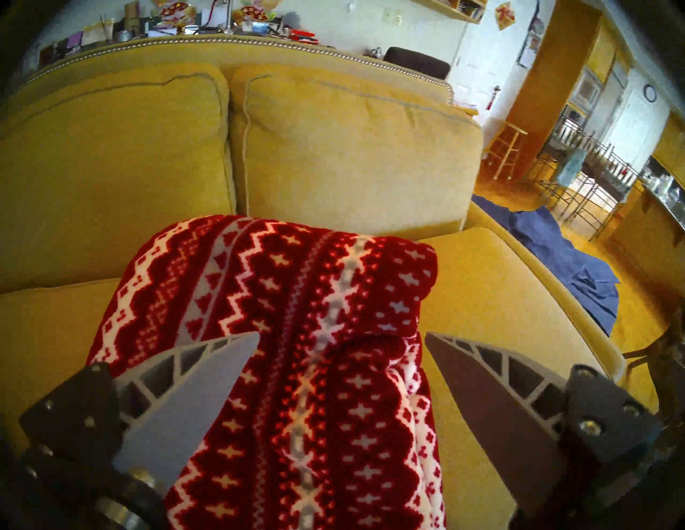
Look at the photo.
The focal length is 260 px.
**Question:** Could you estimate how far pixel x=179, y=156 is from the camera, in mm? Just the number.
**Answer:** 357

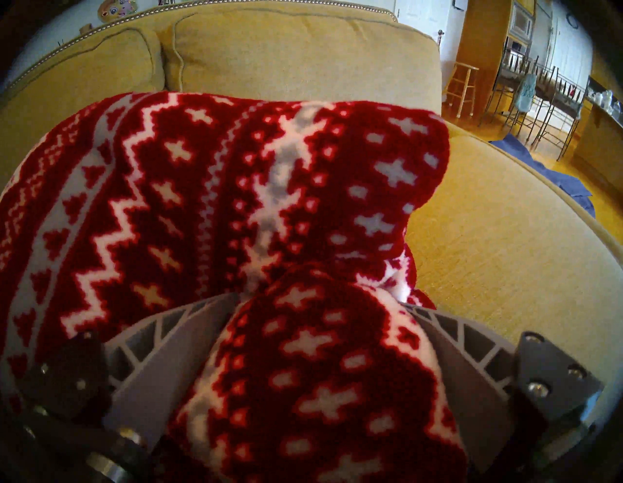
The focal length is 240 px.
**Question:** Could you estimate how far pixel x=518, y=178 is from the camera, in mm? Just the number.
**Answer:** 349

